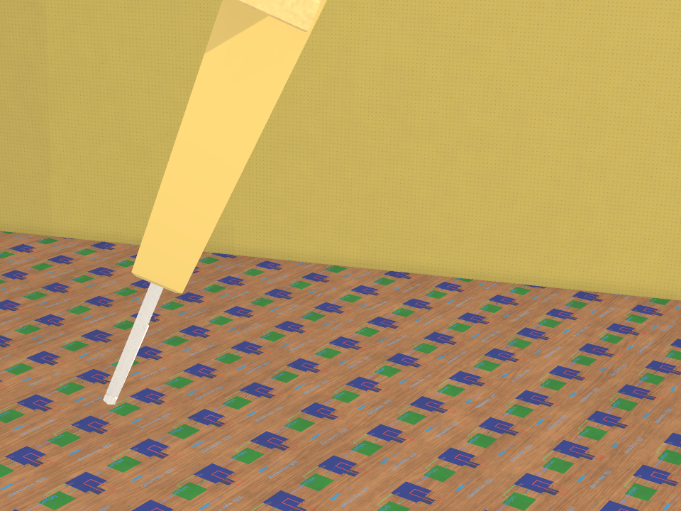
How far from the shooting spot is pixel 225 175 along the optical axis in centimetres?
23.8

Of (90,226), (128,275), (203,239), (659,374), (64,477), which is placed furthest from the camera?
(90,226)

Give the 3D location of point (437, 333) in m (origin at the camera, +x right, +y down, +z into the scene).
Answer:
(0.272, 0.220, 3.201)

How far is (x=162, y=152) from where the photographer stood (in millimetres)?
3771

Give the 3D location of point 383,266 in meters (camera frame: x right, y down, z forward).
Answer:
(0.139, 0.036, 3.700)

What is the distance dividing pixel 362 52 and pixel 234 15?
3336 mm

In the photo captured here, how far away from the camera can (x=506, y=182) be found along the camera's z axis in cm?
351.4

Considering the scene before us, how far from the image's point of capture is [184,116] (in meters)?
0.231

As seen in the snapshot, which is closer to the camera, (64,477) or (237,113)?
(237,113)

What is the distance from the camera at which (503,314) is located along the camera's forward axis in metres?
3.356

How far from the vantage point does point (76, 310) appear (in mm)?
3315

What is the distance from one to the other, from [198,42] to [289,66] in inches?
137.38

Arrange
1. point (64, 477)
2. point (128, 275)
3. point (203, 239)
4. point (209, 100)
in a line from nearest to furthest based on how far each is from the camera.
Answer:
1. point (209, 100)
2. point (203, 239)
3. point (64, 477)
4. point (128, 275)

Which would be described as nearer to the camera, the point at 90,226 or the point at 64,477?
the point at 64,477

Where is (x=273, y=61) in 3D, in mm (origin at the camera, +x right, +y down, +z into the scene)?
(-13, -38, 221)

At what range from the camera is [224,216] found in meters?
3.786

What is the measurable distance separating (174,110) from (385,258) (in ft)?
2.756

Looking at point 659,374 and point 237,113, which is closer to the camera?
point 237,113

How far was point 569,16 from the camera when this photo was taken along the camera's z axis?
331.8cm

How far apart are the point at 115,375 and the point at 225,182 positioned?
0.255 feet

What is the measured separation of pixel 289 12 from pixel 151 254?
0.085 meters

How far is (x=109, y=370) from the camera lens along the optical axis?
292.7 cm

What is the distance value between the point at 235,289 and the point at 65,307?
51.1 cm
